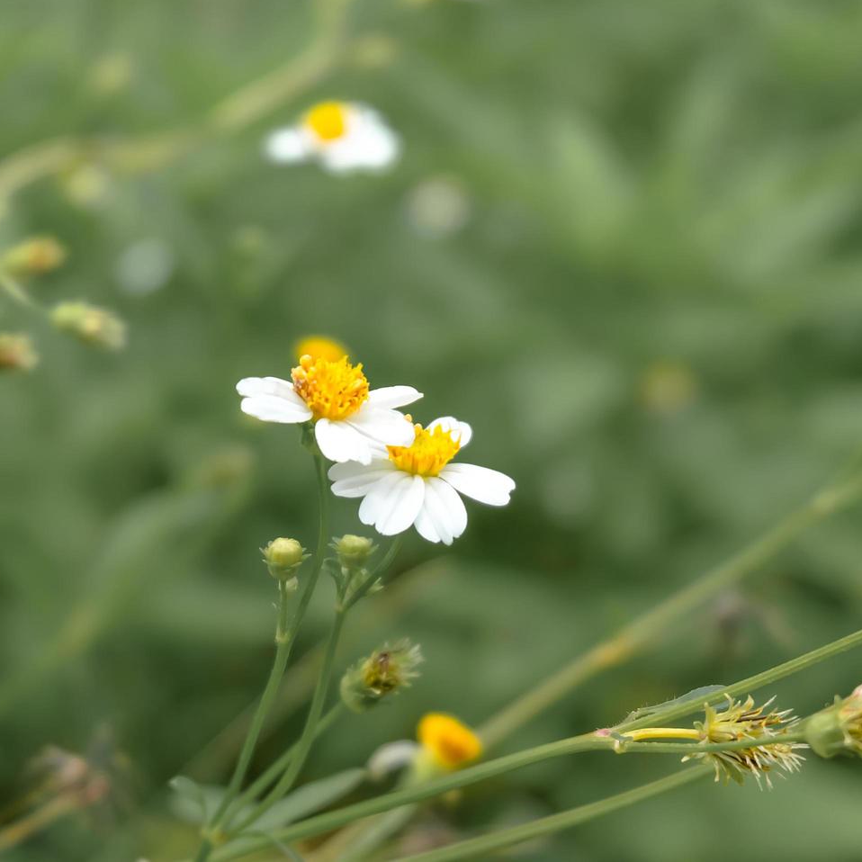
How wide does the seed head at [749, 730] measure, in metres? Tell me briefly.
Something like 0.013 m.

Depth of the seed head at [749, 730] from the viewer, in metres? Tell me briefly.
Maybe 0.287 m.

